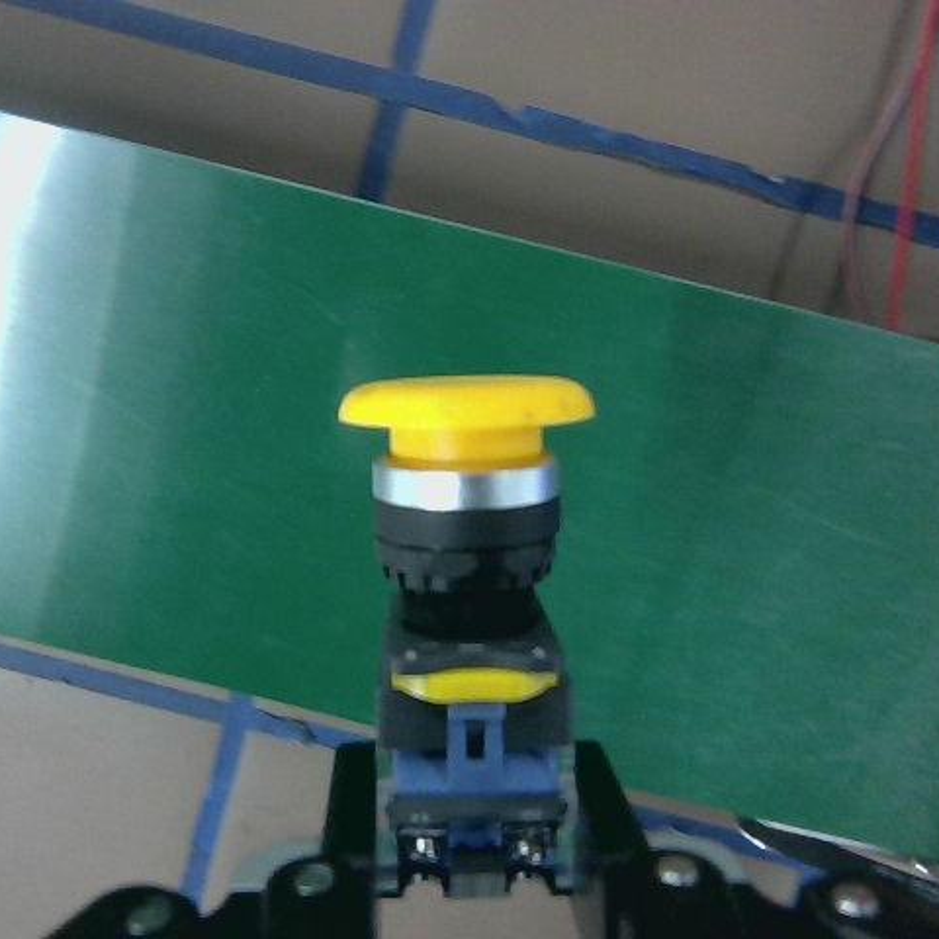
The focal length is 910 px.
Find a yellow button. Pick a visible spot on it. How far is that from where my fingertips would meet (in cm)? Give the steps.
Where the fingertips would meet: at (468, 797), depth ≈ 16.0 cm
Yellow button: at (450, 421), depth ≈ 12.9 cm
Forward = object depth − fingertip depth = 12.9 − 16.0 = -3.1 cm
Right of the fingertips ≈ -0.5 cm
Down from the fingertips ≈ -6.4 cm
Distance = √(forward² + right² + down²) = √((-3.1)² + (-0.5)² + (-6.4)²) = 7.1 cm
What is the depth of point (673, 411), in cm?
25.1
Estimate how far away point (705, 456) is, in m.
0.253
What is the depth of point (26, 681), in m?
0.361
